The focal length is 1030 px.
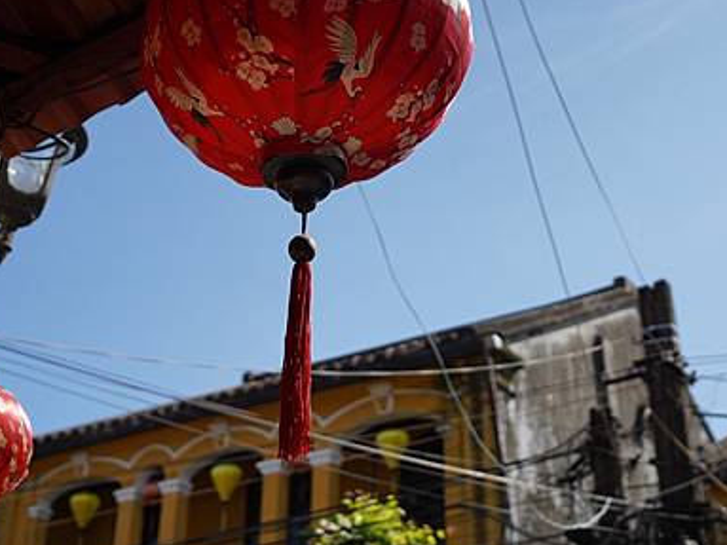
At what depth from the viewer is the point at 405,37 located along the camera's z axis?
2.27 m

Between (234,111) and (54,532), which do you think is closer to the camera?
(234,111)

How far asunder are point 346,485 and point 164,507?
273cm

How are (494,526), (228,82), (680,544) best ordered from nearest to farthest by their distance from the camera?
(228,82), (680,544), (494,526)

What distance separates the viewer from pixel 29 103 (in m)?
3.80

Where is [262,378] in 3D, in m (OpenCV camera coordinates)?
(-1.46, 1.54, 14.84)

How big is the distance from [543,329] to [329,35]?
1214cm

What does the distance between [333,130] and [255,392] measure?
1194 cm

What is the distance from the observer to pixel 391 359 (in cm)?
1333

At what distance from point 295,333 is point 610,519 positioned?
8443 mm

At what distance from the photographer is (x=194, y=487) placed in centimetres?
1484

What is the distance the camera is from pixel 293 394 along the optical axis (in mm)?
2466

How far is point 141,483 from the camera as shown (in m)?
14.8

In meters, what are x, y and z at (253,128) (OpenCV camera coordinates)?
(-0.25, -0.33, 2.36)

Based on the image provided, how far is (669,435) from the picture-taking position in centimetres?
926

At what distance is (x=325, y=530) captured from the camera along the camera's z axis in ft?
35.1

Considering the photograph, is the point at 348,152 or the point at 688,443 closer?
the point at 348,152

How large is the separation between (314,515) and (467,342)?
2.85 metres

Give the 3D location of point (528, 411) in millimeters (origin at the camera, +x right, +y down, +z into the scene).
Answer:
(2125, 1782, 13183)

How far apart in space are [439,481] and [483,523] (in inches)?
34.9

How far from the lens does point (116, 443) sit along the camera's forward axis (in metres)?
15.3

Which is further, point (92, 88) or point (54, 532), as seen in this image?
point (54, 532)

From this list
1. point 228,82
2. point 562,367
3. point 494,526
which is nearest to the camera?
point 228,82
